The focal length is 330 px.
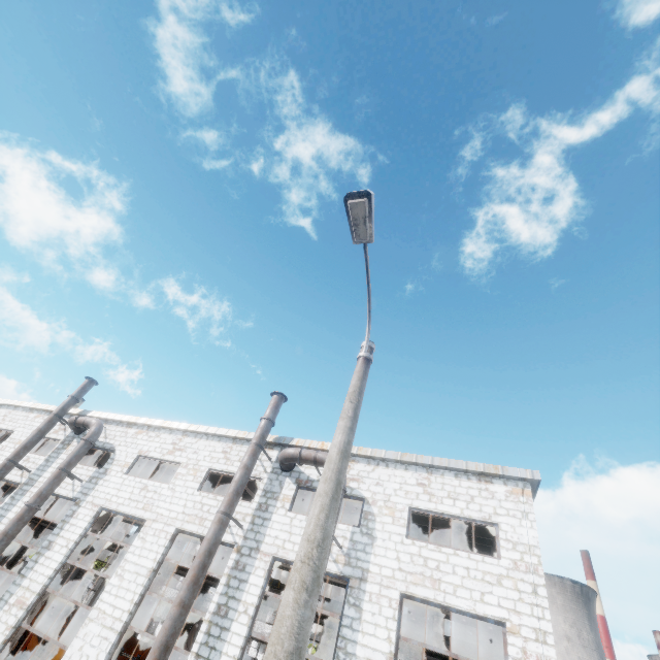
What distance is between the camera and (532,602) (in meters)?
9.26

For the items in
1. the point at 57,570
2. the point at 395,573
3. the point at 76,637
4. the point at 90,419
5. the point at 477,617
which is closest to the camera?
the point at 477,617

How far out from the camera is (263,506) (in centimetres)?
1317

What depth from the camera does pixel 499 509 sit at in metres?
11.1

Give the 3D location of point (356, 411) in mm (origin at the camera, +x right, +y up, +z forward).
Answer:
(401, -1251, 5035)

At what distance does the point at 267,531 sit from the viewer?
12.4m

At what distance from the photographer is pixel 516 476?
11.5 metres

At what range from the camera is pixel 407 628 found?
23016 millimetres

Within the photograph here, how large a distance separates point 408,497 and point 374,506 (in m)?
1.30

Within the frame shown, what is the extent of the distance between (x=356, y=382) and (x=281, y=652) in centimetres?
330

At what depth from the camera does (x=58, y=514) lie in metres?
37.0

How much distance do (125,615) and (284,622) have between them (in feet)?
41.7

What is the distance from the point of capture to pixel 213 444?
1606 cm

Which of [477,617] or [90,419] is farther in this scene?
[90,419]

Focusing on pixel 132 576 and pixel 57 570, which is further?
pixel 57 570

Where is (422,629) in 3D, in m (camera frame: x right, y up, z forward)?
(6.34, -20.57, 22.66)

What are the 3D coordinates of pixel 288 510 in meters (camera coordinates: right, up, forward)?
(-1.63, -7.05, 12.86)

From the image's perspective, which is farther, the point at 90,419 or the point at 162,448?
the point at 90,419

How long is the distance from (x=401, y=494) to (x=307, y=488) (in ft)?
12.3

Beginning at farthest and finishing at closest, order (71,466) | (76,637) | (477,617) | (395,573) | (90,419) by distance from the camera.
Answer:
(90,419)
(71,466)
(76,637)
(395,573)
(477,617)

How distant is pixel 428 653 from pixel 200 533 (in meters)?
19.0

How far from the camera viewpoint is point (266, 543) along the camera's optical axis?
1211cm

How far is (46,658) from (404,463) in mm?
19476
